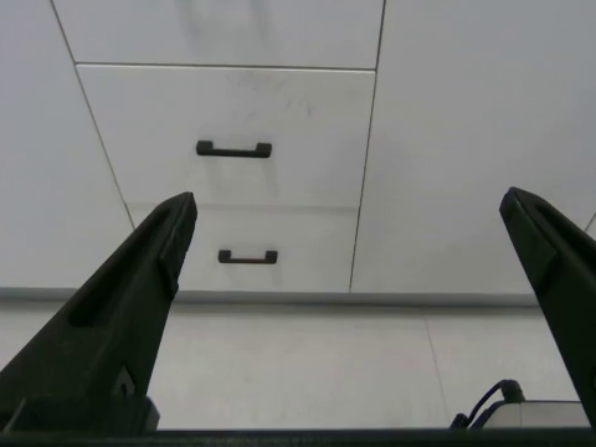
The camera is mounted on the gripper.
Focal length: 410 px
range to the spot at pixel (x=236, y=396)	73.9 centimeters
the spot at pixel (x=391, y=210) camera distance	64.6 centimeters
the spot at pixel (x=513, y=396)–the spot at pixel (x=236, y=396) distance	46.0 centimeters
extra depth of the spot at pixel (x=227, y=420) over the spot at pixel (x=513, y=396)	19.0 centimeters
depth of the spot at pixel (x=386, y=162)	58.7 centimeters
